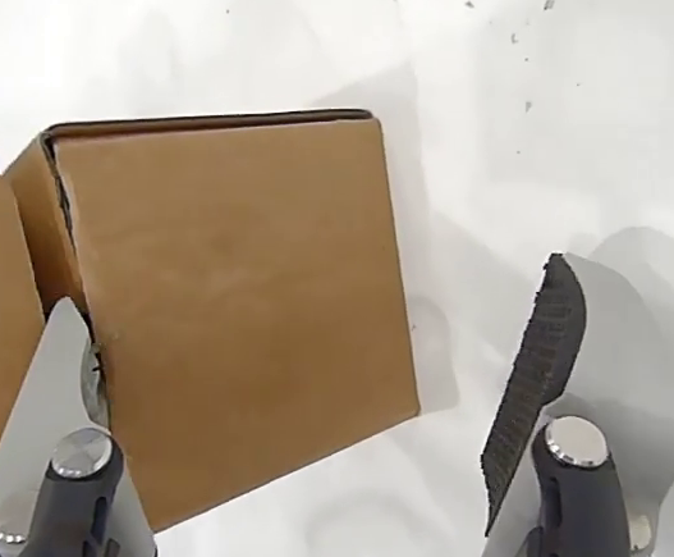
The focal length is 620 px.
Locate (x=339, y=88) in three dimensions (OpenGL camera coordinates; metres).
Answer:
(-0.002, 0.052, -0.173)

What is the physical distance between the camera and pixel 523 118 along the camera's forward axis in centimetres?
12.5

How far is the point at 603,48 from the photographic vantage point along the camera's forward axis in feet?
0.35

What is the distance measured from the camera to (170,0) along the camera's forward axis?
0.24 m

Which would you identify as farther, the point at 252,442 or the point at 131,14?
the point at 131,14

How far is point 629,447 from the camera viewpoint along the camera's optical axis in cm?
8.6

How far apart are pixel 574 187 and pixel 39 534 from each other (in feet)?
0.35

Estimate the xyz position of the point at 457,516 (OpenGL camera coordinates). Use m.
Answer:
(0.031, -0.067, -0.169)

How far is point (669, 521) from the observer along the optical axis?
0.12m

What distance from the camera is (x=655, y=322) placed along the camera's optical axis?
4.03 inches

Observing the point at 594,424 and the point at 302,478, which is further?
the point at 302,478

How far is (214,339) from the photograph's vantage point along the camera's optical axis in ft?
0.43

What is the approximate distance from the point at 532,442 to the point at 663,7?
73 mm

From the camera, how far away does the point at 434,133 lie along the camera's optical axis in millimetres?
146

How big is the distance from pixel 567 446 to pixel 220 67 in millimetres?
190

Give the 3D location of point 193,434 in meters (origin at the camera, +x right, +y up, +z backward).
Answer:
(-0.032, -0.034, -0.131)

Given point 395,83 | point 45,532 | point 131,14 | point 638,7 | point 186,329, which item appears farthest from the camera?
point 131,14

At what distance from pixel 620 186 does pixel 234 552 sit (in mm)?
288

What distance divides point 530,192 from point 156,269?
0.08 m

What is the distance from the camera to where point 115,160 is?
11.9 cm

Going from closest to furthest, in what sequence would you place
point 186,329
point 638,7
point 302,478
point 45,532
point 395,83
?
point 45,532 < point 638,7 < point 186,329 < point 395,83 < point 302,478

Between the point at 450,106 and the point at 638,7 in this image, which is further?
the point at 450,106
